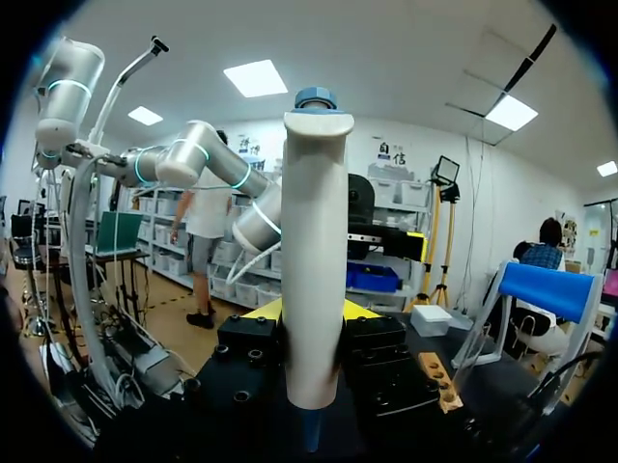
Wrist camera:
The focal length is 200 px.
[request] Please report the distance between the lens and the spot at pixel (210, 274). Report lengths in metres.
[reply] 2.215
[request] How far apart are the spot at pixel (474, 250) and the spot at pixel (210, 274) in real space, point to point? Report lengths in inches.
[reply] 133.5
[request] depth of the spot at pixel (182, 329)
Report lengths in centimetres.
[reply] 140.1
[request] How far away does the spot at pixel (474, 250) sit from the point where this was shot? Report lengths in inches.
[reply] 80.7
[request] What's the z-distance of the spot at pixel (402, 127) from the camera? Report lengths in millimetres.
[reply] 2334
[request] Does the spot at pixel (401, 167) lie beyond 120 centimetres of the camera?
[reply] Yes.
